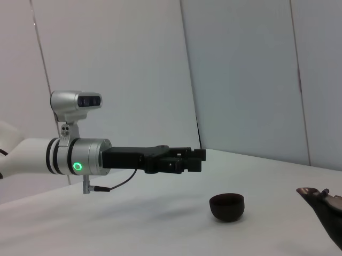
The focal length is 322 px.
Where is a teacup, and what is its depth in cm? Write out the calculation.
Location: (226, 207)
Edges: (210, 207), (244, 207)
Apparent size = 244 - 210 = 34 px
Real size: about 5.0 cm
Distance = focal length * real size / apparent size = 322 * 5.0 / 34 = 47.4 cm
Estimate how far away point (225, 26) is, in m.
0.819
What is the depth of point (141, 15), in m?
0.907
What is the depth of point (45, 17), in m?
0.784
